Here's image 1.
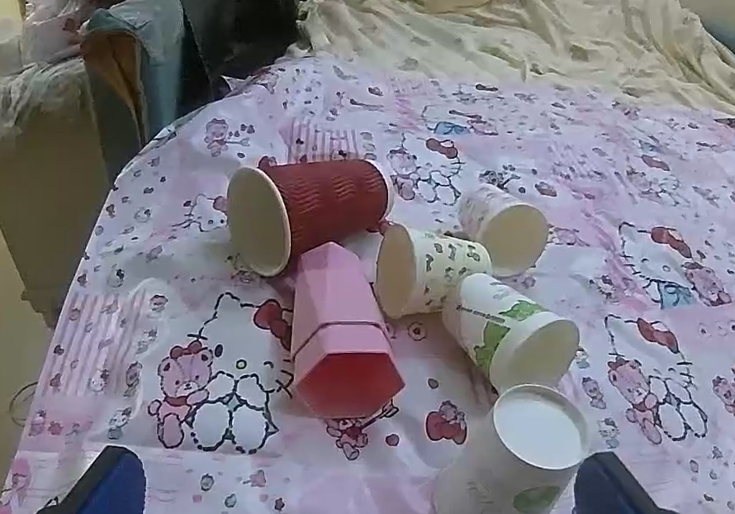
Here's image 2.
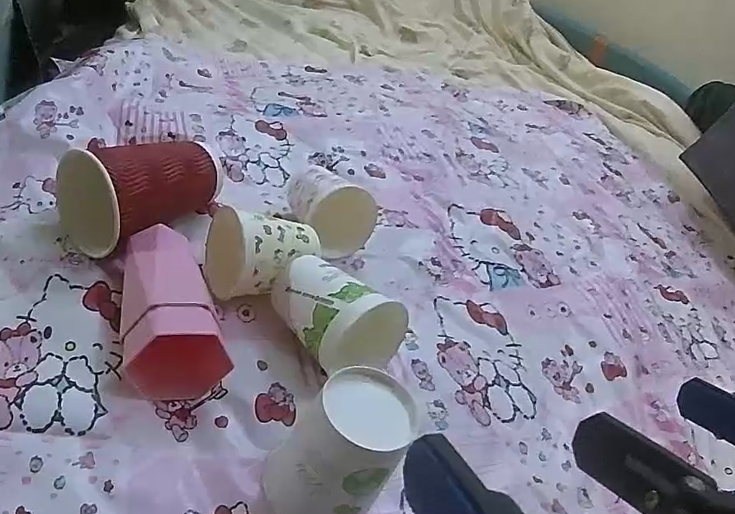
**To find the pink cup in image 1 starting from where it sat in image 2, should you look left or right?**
Right.

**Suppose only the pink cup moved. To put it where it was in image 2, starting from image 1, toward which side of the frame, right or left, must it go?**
Left.

